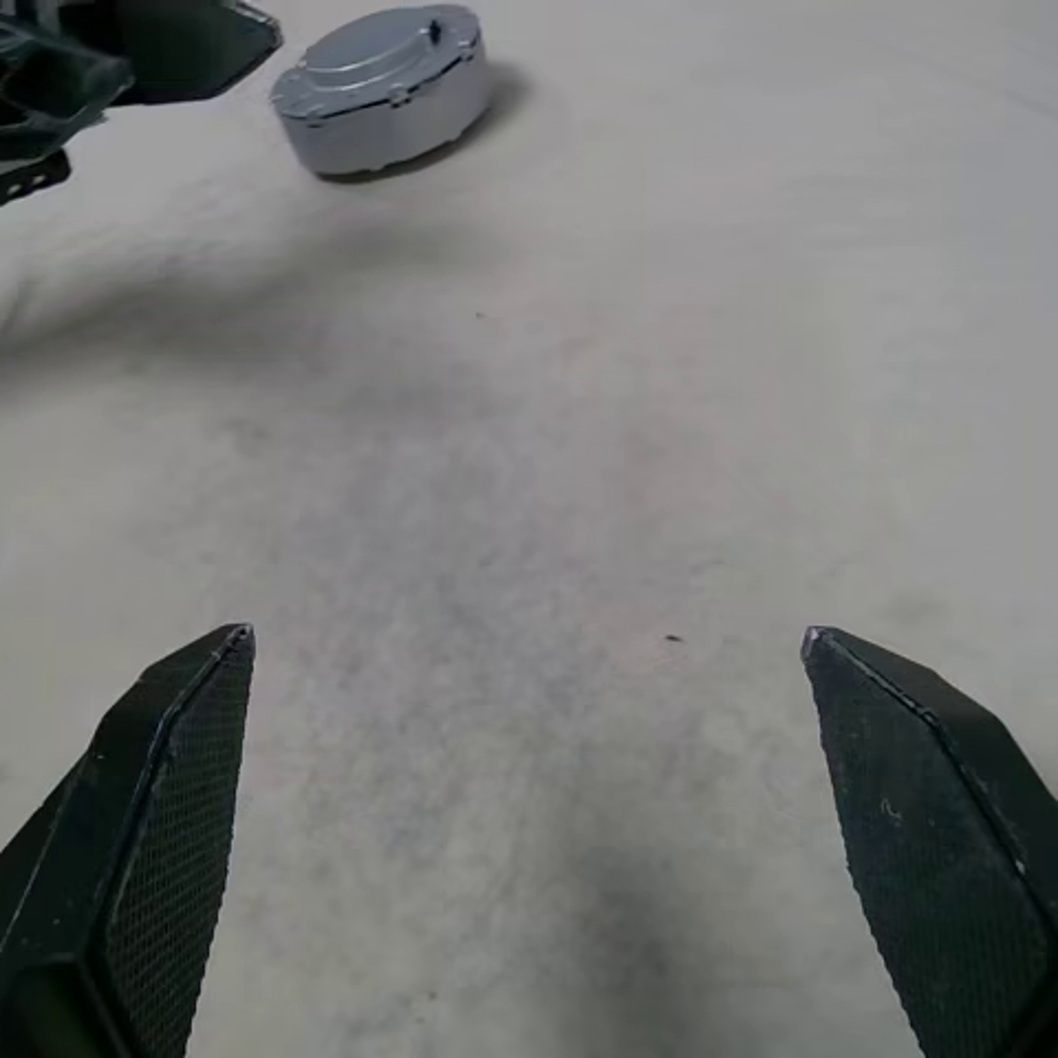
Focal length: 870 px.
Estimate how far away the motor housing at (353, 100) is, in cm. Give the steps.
Actual span ≈ 7.8 cm
Edge pixels: (280, 125), (485, 56)
Apparent span = √((485 - 280)² + (125 - 56)²) = 216 px
Depth = focal length · actual span / apparent span = 870 · 7.8 / 216 = 31.4 cm
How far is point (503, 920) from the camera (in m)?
0.137
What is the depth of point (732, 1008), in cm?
11.8
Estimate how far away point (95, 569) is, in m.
0.220
